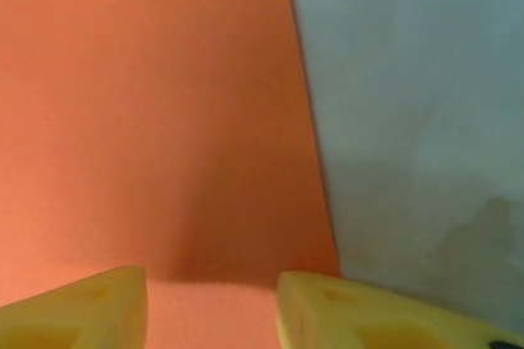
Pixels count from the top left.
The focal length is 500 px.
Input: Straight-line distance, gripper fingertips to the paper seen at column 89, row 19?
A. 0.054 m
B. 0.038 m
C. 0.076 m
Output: A.
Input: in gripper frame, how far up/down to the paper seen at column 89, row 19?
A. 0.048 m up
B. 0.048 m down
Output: A.
